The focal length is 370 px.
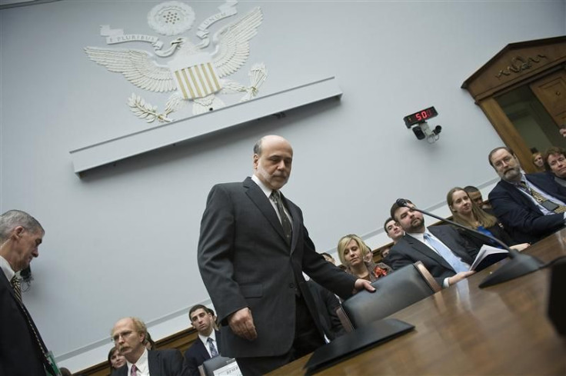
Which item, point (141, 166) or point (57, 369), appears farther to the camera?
point (141, 166)

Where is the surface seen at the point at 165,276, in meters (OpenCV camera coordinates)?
(-1.22, 0.92, 3.79)

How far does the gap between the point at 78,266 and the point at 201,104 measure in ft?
7.23

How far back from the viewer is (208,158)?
4.25 metres

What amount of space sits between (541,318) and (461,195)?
7.80 ft

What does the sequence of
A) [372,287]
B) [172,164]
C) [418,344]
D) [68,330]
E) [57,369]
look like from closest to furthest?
[418,344] < [372,287] < [57,369] < [68,330] < [172,164]

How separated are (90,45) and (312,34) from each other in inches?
109

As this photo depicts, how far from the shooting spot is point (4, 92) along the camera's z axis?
13.3ft

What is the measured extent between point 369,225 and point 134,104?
3069 millimetres

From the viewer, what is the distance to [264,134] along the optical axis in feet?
14.1

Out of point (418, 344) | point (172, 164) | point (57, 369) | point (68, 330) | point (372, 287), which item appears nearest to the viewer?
point (418, 344)

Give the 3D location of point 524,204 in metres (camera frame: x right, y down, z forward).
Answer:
(1.71, 0.11, 2.58)

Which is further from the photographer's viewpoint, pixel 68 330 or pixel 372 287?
pixel 68 330

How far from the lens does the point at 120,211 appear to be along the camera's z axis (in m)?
3.93

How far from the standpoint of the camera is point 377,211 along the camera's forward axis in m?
4.29

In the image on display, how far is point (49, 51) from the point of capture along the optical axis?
169 inches

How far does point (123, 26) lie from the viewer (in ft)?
14.9

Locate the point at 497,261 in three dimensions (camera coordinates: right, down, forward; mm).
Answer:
(841, 287, 1437)

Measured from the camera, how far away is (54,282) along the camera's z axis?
362 cm

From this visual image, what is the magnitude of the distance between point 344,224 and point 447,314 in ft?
11.3

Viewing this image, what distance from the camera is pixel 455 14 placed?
508 centimetres

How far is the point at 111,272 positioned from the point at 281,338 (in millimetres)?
3143
